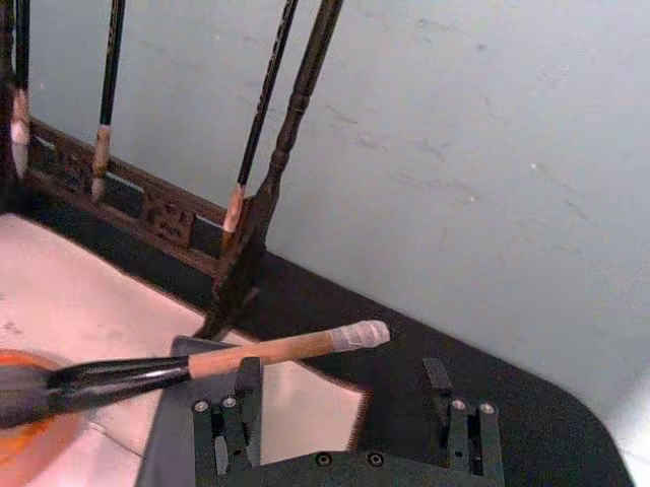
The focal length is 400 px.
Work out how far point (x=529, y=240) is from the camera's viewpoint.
about 410 millimeters

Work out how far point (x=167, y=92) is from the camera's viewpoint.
about 474 millimeters

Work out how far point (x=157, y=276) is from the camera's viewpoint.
about 383 millimeters

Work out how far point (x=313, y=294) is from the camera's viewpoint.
about 448 millimeters

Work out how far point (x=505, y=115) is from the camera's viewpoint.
about 376 millimeters

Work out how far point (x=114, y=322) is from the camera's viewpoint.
about 316 millimeters

